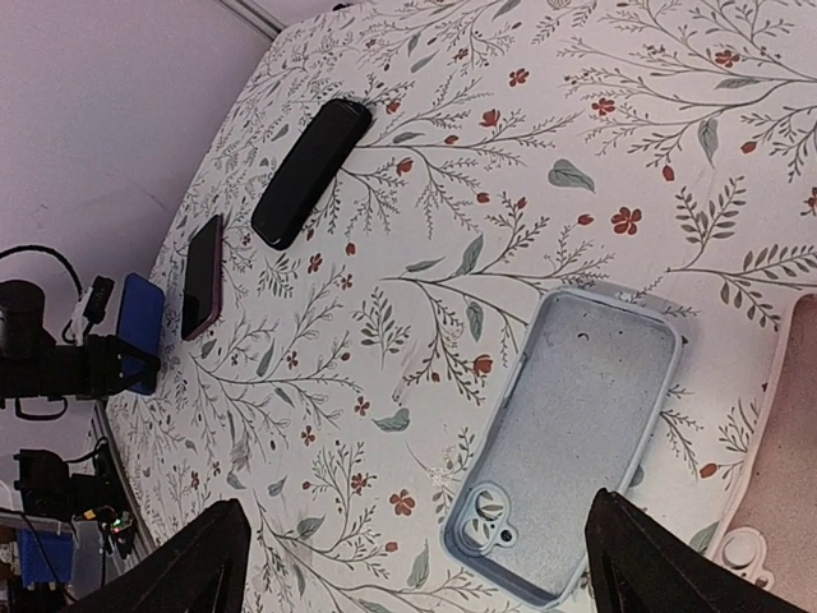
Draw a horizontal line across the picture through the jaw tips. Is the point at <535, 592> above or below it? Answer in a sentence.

In the picture, the point at <535, 592> is below the jaw tips.

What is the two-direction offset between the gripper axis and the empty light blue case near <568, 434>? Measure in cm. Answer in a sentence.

The alignment correction needed for the empty light blue case near <568, 434> in the gripper's frame is 8 cm to the right and 5 cm down.

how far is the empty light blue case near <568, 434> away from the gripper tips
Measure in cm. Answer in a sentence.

From the end effector fingertips to the empty light blue case near <568, 434> it is 13 cm.

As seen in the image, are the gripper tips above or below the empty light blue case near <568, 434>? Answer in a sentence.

In the image, the gripper tips are below the empty light blue case near <568, 434>.

